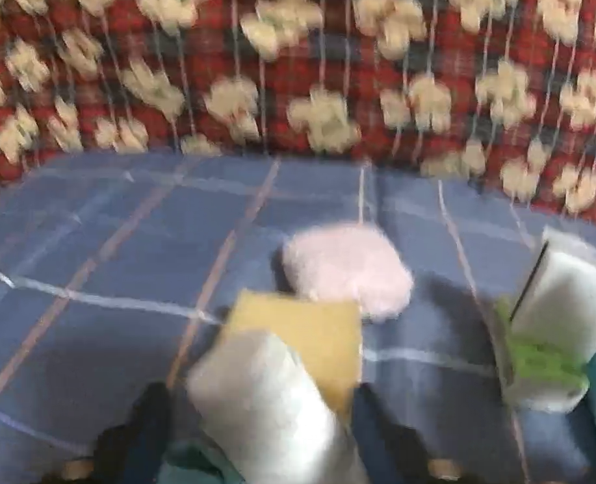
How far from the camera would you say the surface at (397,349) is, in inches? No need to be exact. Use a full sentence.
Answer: From the viewpoint of this photo, the surface at (397,349) is 8 inches away.
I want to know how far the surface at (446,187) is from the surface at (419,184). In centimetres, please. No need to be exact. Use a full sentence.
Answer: The real-world distance between the surface at (446,187) and the surface at (419,184) is approximately 3 centimetres.
